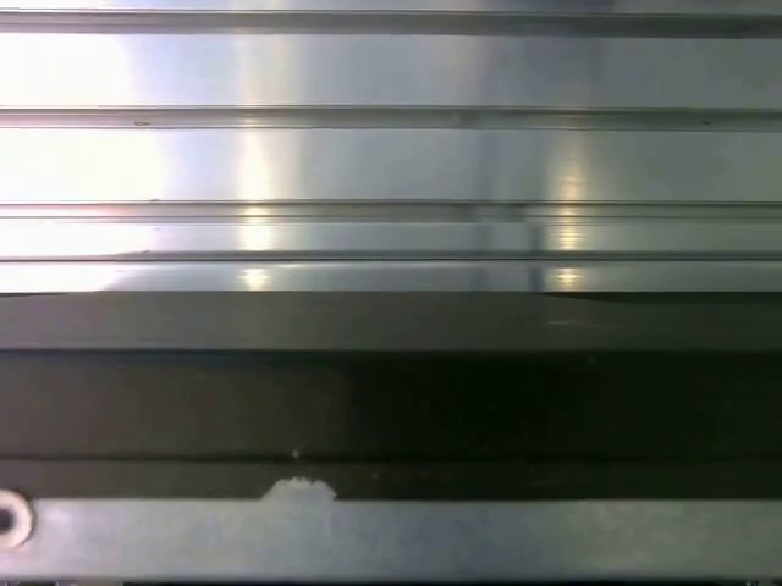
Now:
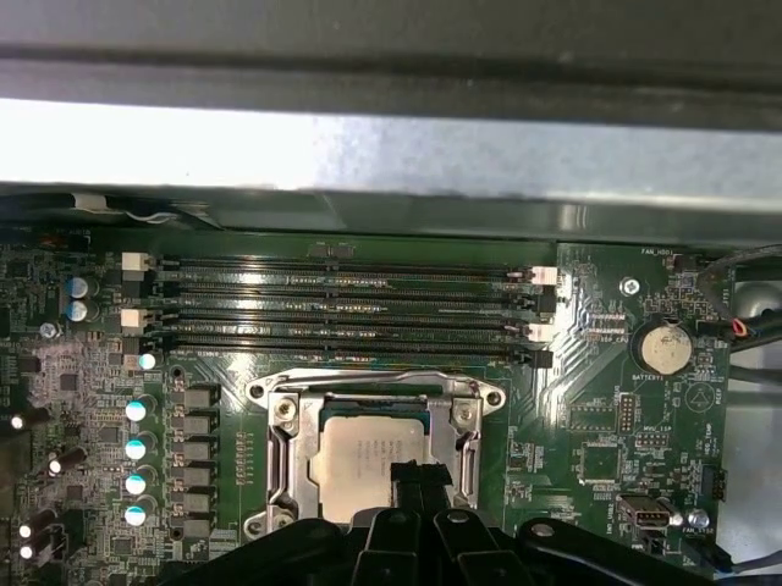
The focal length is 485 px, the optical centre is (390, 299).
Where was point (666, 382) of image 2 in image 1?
out of view
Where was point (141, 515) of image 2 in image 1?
out of view
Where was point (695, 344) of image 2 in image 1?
out of view
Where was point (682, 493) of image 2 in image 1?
out of view
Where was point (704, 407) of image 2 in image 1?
out of view
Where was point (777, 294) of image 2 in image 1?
out of view
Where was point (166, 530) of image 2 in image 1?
out of view
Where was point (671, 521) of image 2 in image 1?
out of view
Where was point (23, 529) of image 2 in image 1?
out of view
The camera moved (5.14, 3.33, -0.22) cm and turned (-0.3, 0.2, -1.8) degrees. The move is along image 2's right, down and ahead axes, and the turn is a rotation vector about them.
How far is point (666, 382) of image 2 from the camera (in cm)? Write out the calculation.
Match in image 1: out of view, so can't triangulate
Depth by eye ≈ 19.7 cm
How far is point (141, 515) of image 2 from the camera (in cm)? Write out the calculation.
Match in image 1: out of view, so can't triangulate
Depth by eye ≈ 18.8 cm
